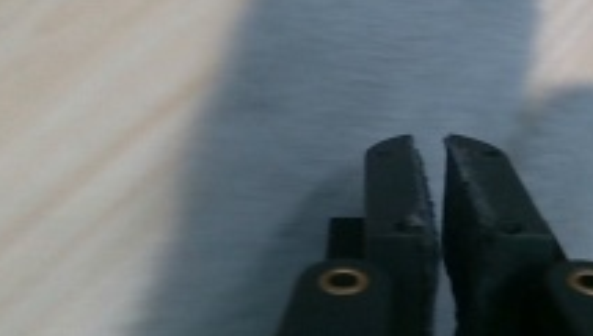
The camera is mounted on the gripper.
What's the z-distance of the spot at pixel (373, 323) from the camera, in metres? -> From the viewpoint of this photo, the spot at pixel (373, 323) is 0.067 metres away.
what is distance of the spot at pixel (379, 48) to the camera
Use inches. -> Along the camera's viewing axis, the spot at pixel (379, 48) is 6.9 inches out.
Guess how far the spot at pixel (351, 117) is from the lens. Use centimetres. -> The spot at pixel (351, 117) sits 16.7 centimetres from the camera.
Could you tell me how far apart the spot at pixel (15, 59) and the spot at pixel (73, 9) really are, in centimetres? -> The distance of the spot at pixel (15, 59) from the spot at pixel (73, 9) is about 2.3 centimetres.
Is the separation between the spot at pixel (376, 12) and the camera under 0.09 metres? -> no
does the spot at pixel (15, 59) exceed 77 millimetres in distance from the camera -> yes
